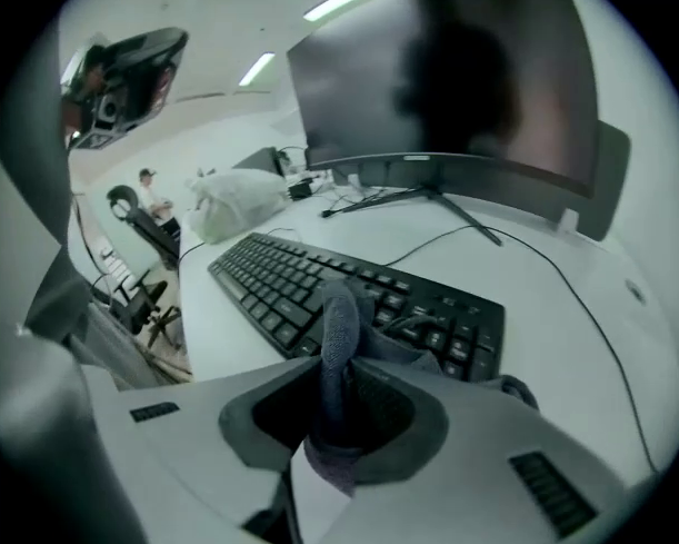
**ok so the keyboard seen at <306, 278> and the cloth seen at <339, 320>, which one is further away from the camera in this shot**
keyboard

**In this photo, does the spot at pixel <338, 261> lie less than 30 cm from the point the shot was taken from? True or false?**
true

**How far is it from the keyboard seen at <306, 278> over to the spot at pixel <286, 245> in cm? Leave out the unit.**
10.2

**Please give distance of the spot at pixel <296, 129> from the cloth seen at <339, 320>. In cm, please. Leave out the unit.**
540.1

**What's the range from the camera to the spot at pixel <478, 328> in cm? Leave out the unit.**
10.7

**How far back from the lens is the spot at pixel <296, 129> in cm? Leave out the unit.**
367.8

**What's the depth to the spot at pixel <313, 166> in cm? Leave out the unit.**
44.4

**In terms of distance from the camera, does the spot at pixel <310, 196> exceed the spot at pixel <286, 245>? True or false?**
true

